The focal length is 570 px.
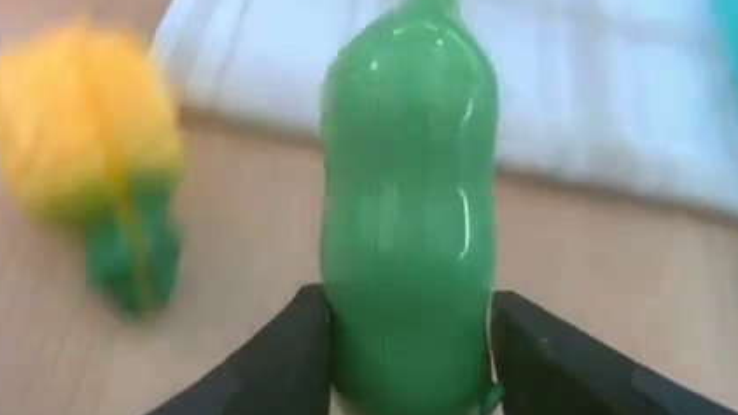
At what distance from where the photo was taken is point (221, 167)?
18.9cm

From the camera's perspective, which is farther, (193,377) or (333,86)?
(193,377)

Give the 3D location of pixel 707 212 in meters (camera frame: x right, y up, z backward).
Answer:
(0.127, -0.002, -0.212)

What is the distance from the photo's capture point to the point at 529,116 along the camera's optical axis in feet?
0.700

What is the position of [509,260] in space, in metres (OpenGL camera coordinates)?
(0.047, -0.018, -0.191)

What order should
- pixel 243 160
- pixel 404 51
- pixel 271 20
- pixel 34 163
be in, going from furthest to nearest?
pixel 271 20, pixel 243 160, pixel 34 163, pixel 404 51

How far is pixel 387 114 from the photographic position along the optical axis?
91 millimetres

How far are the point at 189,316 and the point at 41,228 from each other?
0.054 m

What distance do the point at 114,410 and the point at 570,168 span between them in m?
0.167

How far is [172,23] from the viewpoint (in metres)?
0.206

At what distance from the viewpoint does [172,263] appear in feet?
0.494

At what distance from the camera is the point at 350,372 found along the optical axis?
0.094 meters

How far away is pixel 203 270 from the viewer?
0.172m

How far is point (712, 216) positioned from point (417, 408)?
174mm

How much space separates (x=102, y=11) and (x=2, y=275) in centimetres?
10.6

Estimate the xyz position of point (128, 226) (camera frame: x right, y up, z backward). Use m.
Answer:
(-0.063, -0.005, -0.146)

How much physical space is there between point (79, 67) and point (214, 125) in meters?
0.054

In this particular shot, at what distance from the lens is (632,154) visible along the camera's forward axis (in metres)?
0.213

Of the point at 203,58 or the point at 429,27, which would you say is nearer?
the point at 429,27

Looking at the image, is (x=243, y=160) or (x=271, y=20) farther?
(x=271, y=20)

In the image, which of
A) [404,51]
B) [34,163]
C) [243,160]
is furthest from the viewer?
[243,160]

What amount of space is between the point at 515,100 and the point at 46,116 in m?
0.156

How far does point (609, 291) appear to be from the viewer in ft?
0.629
